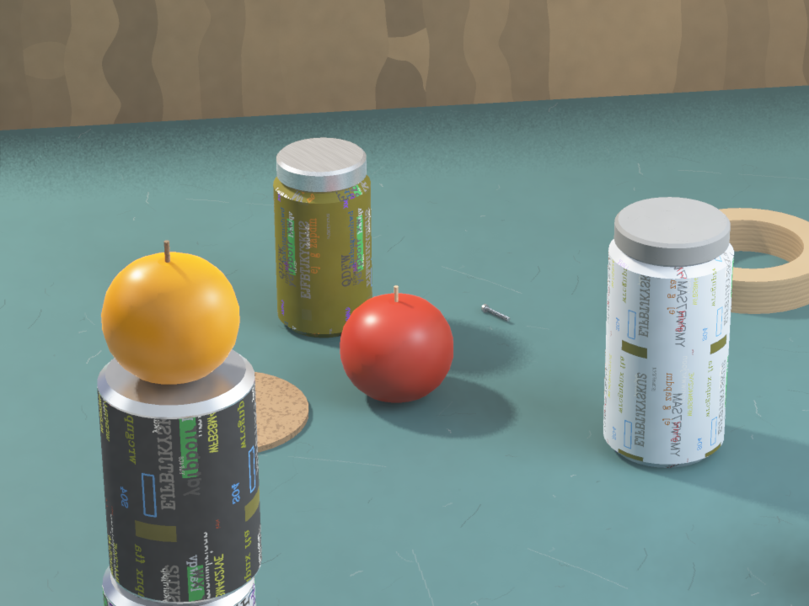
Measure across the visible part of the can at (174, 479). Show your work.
Physical span ≈ 7.3 cm
Opposite edges: (103, 485), (258, 474)
Apparent span = √((258 − 103)² + (485 − 474)²) = 155 px
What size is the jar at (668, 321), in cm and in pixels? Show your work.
Physical span ≈ 16.1 cm
Opposite edges: (663, 467), (673, 197)
Apparent span = √((673 − 663)² + (467 − 197)²) = 270 px
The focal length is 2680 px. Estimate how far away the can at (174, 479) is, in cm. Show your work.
Depth = focal length × physical span / apparent span = 2680 × 7.3 / 155 = 126.2 cm
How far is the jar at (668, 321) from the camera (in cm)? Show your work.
Depth = focal length × physical span / apparent span = 2680 × 16.1 / 270 = 159.8 cm
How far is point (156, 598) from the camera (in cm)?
127.4
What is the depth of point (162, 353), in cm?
121.4
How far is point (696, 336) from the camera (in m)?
1.558
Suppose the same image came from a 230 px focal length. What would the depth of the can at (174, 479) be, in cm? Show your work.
Depth = focal length × physical span / apparent span = 230 × 7.3 / 155 = 10.8 cm
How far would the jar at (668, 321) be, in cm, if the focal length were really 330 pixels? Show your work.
Depth = focal length × physical span / apparent span = 330 × 16.1 / 270 = 19.7 cm
